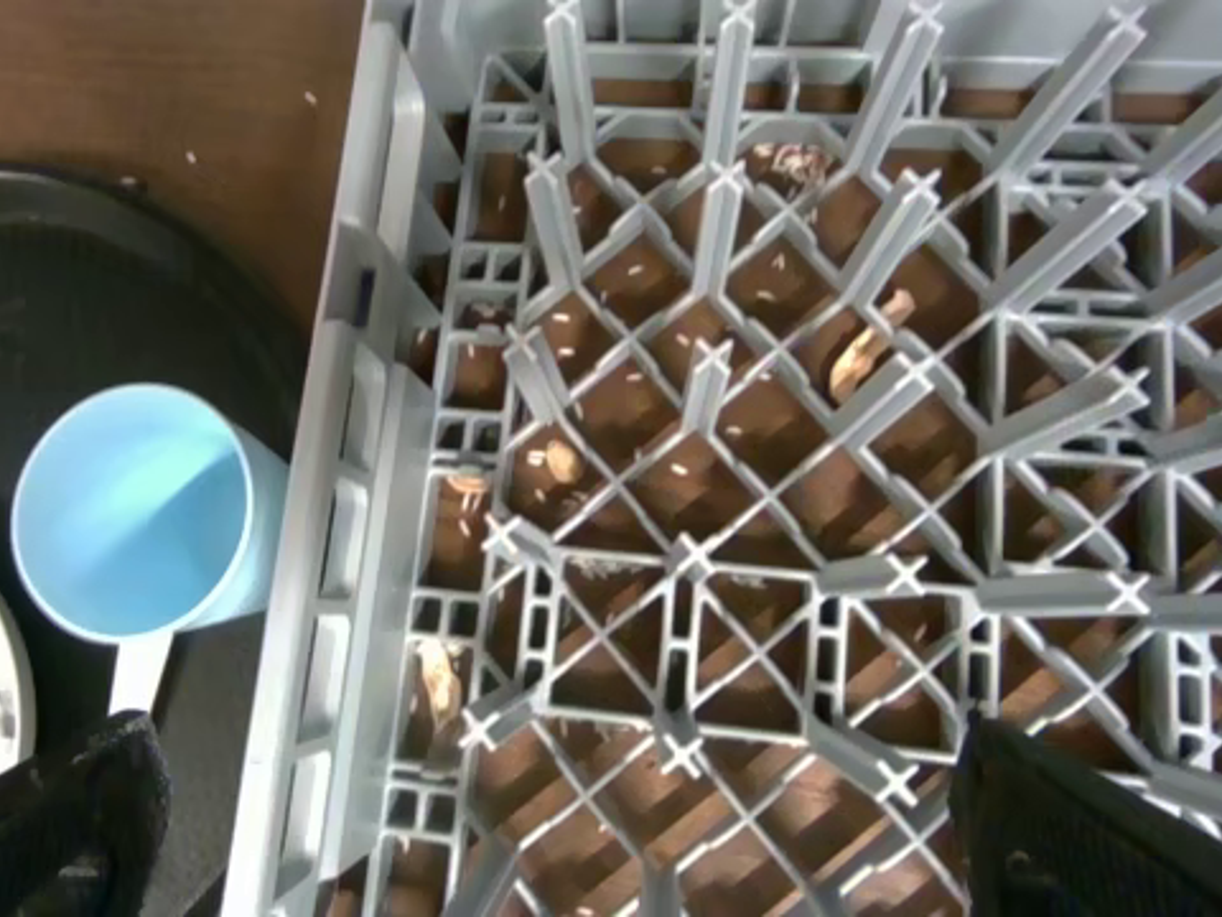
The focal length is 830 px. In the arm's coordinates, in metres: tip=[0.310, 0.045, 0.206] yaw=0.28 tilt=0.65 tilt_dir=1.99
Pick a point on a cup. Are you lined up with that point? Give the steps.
Cup: at (151, 485)
Going straight down, the gripper lands at: (610, 676)
Gap right in the picture ≈ -0.162 m
Gap up in the picture ≈ 0.065 m
Picture right, in the arm's axes = (cos(yaw), sin(yaw)) = (cos(0.28), sin(0.28)) = (0.961, 0.276)
Picture up, in the arm's axes = (-sin(yaw), cos(yaw)) = (-0.276, 0.961)
Move = gap right × picture right + gap up × picture up = -0.162 × (0.961, 0.276) + 0.065 × (-0.276, 0.961) = (-0.174, 0.018) m
Goal = tip + move = (0.310, 0.045) + (-0.174, 0.018) = (0.136, 0.063) m
Length of the move = √((-0.174)² + 0.018²) = 0.175 m
Lined up (within 0.02 m)? 0.175 ≥ 0.02, so no
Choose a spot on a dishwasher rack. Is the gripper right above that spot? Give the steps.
Dishwasher rack: at (1106, 289)
Going straight down, the gripper lands at: (610, 676)
Gap right in the picture ≈ 0.182 m
Gap up in the picture ≈ 0.138 m
Picture right, in the arm's axes = (cos(yaw), sin(yaw)) = (cos(0.28), sin(0.28)) = (0.961, 0.276)
Picture up, in the arm's axes = (-sin(yaw), cos(yaw)) = (-0.276, 0.961)
Move = gap right × picture right + gap up × picture up = 0.182 × (0.961, 0.276) + 0.138 × (-0.276, 0.961) = (0.137, 0.183) m
Goal = tip + move = (0.310, 0.045) + (0.137, 0.183) = (0.447, 0.228) m
Length of the move = √(0.137² + 0.183²) = 0.229 m
Lined up (within 0.02 m)? 0.229 ≥ 0.02, so no
